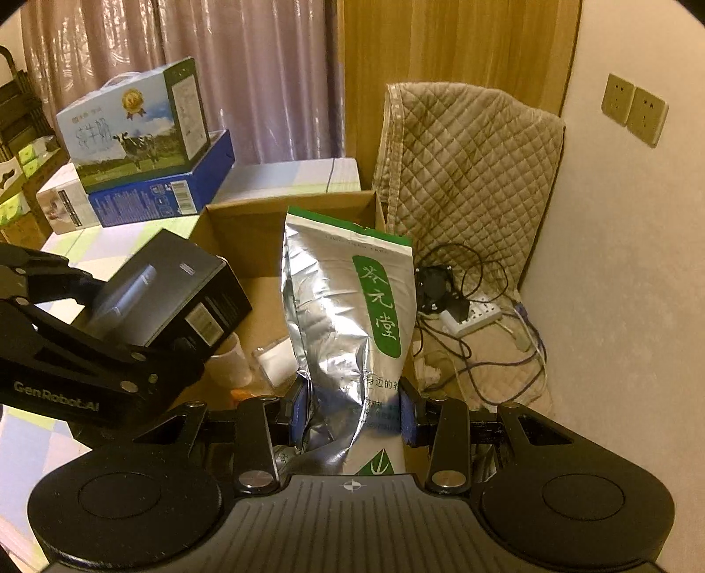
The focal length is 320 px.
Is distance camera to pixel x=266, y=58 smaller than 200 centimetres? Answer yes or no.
Yes
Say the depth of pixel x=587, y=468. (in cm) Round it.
Depth: 5 centimetres.
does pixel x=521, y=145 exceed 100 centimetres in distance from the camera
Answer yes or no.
No
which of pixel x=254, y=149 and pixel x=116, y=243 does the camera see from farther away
That would be pixel x=254, y=149.
